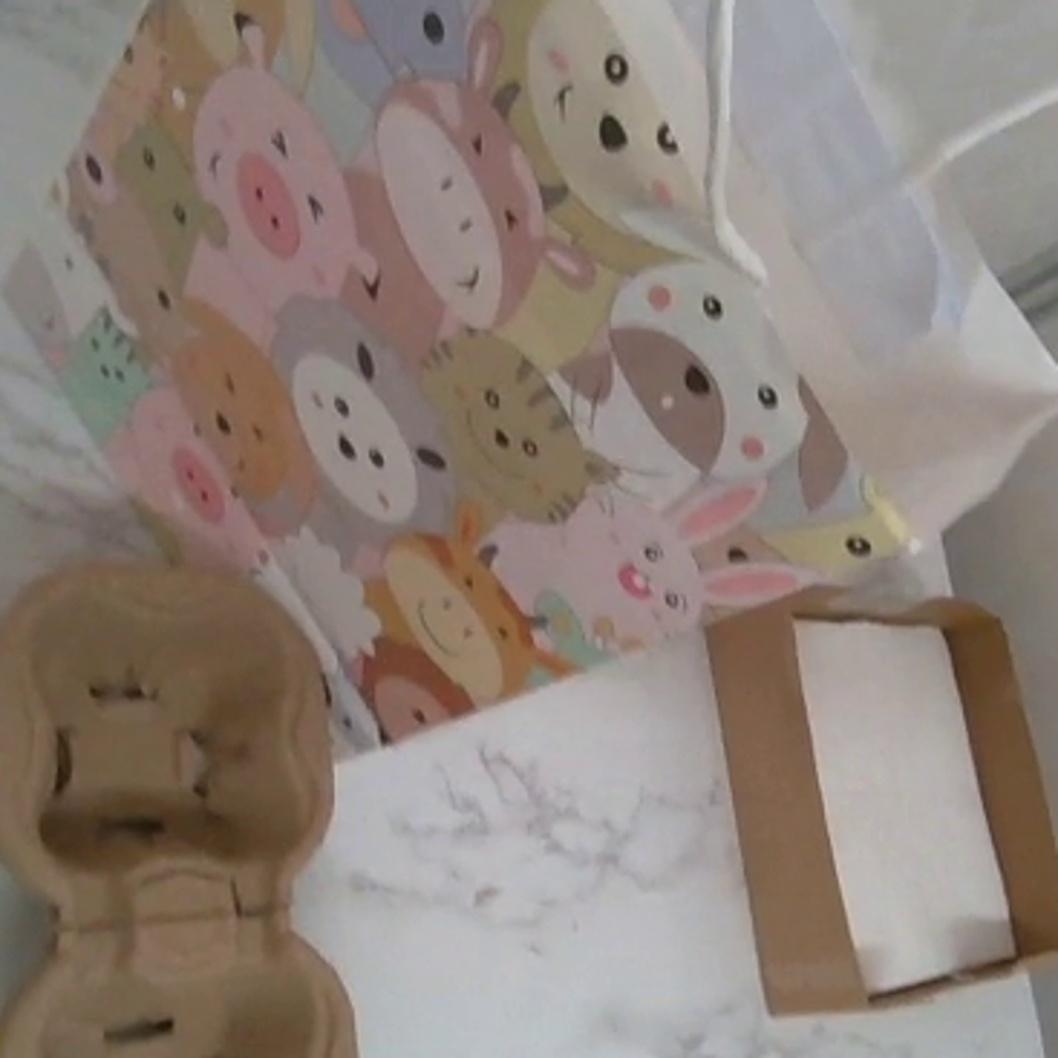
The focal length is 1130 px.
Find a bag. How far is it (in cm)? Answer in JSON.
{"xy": [370, 283], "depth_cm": 27.8}
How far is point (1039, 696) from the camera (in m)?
0.794
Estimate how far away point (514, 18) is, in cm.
21.8
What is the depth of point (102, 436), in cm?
40.3
